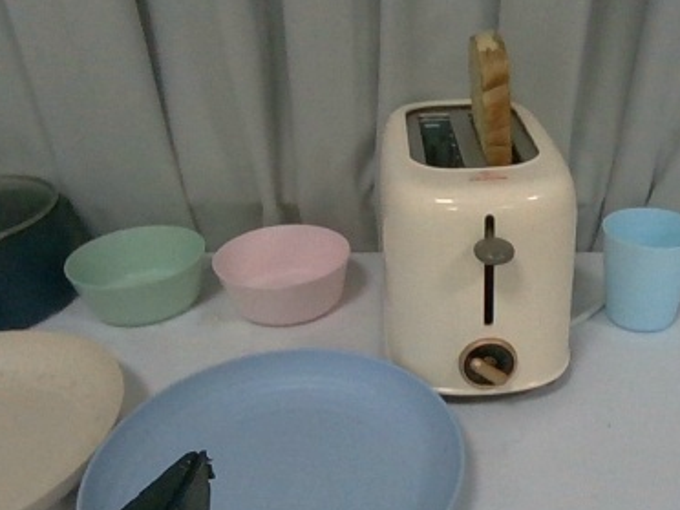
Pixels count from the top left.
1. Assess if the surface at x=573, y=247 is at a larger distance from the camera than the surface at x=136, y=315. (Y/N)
N
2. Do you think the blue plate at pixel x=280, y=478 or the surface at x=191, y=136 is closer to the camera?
the blue plate at pixel x=280, y=478
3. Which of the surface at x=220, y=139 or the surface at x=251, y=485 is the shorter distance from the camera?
the surface at x=251, y=485
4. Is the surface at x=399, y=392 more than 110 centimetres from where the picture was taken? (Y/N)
N
